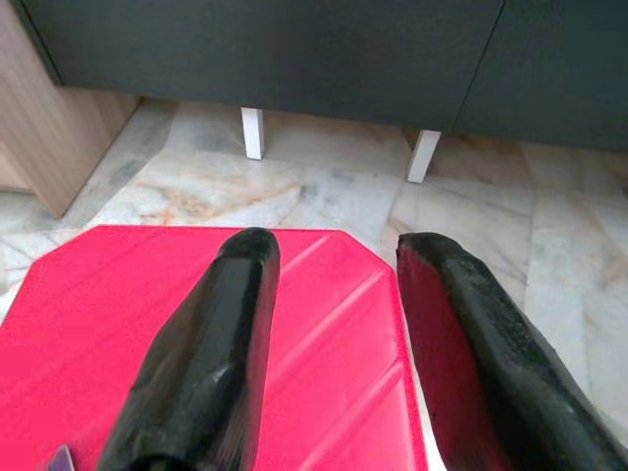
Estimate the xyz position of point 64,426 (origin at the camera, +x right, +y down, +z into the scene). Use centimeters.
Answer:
(-13.2, 10.4, 21.0)

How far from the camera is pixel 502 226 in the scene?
0.882 meters

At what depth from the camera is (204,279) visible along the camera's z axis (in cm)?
7.1

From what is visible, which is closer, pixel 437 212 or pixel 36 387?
pixel 36 387

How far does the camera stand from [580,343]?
28.90 inches

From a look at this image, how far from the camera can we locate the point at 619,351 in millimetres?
730

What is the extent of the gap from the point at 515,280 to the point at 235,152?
2.289 feet

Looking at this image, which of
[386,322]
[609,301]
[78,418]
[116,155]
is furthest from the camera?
[116,155]

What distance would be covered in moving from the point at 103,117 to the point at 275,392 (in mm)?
908

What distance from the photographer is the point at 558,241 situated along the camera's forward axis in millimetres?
867

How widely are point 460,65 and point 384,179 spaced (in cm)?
35.3

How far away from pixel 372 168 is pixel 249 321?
0.935m

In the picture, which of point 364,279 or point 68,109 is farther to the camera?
point 68,109

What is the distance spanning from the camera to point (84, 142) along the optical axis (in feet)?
2.859

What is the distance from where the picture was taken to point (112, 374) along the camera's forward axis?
228mm

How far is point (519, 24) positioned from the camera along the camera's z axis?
571mm

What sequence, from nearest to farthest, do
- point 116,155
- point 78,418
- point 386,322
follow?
point 78,418, point 386,322, point 116,155

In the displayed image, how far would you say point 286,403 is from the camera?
22.3cm

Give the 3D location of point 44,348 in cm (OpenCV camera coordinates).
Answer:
(-16.1, 7.1, 23.6)

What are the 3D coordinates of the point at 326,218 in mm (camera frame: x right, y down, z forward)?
(29, -28, 868)

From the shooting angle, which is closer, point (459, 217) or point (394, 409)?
point (394, 409)

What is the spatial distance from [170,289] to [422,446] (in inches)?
7.13

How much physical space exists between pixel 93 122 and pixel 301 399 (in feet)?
2.919
